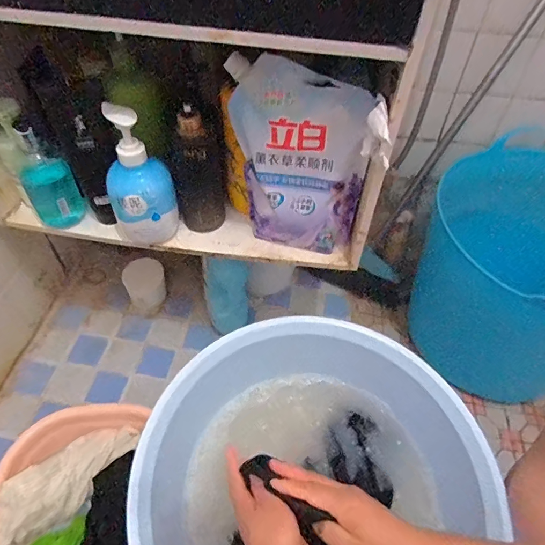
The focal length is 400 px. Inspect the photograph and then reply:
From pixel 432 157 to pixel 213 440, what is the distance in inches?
28.98

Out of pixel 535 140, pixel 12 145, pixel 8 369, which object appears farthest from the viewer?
pixel 535 140

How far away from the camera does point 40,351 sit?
81.8 cm

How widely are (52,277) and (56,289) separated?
3.0 centimetres

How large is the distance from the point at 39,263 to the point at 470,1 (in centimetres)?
96.7

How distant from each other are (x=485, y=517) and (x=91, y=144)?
65.7 centimetres

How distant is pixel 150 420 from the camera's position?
17.80 inches

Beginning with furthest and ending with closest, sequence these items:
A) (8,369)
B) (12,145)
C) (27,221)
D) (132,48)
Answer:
(8,369) > (27,221) > (12,145) > (132,48)

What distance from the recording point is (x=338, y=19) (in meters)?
0.349

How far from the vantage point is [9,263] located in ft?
2.486

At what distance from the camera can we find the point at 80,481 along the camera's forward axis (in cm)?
61.5

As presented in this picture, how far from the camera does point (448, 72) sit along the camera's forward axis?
781mm

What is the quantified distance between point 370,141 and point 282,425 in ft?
1.282

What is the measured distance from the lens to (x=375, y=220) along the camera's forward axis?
915 millimetres

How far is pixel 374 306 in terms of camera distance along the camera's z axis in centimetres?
97.4

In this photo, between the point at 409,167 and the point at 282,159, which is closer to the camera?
the point at 282,159

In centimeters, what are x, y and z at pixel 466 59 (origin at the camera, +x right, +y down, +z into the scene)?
(37.2, -40.7, 75.9)

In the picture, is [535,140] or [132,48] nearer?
[132,48]

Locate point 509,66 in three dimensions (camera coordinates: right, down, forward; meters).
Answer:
(0.458, -0.398, 0.765)

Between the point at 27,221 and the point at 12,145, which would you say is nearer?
the point at 12,145

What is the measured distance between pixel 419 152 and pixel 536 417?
608mm

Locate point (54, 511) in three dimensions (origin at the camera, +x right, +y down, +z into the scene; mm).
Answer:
(-320, 352, 584)

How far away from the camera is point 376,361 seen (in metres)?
0.553
